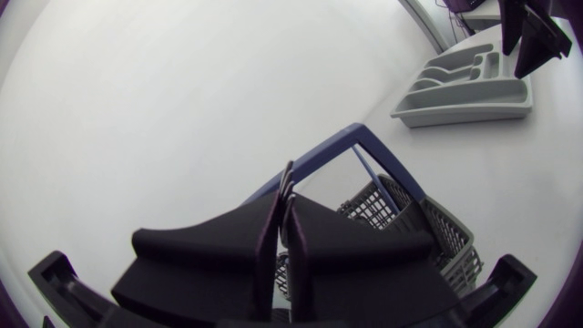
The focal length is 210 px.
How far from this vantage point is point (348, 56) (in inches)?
29.05

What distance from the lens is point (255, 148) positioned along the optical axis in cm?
66.9

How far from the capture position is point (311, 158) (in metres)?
0.133

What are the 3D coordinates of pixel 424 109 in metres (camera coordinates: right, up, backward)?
(0.290, 0.080, -0.345)

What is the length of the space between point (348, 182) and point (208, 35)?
669 millimetres

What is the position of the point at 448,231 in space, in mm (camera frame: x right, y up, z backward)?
(139, -70, -121)

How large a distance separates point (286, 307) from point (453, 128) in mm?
412

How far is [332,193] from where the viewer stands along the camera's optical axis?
51.2cm

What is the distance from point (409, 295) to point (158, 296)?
0.051m

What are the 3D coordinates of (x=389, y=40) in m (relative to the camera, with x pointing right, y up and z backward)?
(0.501, 0.510, -0.783)

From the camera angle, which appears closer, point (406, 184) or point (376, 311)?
point (376, 311)

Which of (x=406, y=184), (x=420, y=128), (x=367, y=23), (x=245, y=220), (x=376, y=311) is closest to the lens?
(x=376, y=311)

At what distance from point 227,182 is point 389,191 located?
537 millimetres

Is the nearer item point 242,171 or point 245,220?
point 245,220

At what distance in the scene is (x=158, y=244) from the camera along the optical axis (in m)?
0.038

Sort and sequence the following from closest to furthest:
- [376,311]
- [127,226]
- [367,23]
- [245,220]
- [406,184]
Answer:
[376,311]
[245,220]
[406,184]
[127,226]
[367,23]

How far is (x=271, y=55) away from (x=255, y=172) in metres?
0.412

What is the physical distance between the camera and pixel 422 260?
38 mm

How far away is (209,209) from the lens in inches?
25.18

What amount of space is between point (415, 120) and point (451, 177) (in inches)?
7.73

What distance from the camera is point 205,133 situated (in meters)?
0.636

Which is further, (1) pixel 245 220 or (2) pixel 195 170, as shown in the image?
(2) pixel 195 170

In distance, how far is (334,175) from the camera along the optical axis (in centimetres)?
57.6
